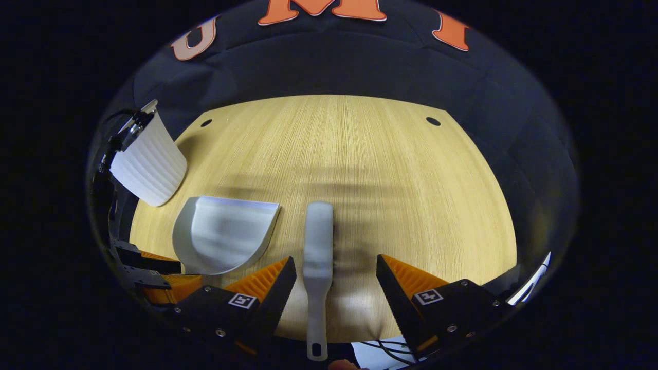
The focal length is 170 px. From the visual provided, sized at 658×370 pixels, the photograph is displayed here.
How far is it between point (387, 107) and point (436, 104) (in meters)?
0.262

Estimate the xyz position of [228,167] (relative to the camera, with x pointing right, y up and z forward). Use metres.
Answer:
(-0.229, 0.056, 0.317)

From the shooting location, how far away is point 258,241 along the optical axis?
0.223 metres

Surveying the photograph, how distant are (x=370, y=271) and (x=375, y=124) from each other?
0.380m

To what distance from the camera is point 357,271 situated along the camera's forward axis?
19.9cm

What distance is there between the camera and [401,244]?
217mm

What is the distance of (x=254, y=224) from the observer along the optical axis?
23.8 centimetres

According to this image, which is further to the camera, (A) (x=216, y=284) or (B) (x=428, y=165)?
(B) (x=428, y=165)

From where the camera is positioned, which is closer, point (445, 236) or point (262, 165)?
point (445, 236)

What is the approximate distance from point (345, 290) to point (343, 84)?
25.31 inches

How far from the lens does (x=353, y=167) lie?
0.993 ft

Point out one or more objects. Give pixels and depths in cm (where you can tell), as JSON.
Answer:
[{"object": "table", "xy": [390, 169], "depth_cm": 29.7}, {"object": "white bin", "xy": [149, 164]}]

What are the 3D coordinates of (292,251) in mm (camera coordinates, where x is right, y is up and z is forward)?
(-54, -102, 217)

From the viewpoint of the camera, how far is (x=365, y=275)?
0.194m

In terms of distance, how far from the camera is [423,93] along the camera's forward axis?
451 millimetres

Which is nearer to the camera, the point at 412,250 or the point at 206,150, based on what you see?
the point at 412,250

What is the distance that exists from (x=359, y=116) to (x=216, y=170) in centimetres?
40.1

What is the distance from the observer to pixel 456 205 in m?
0.245
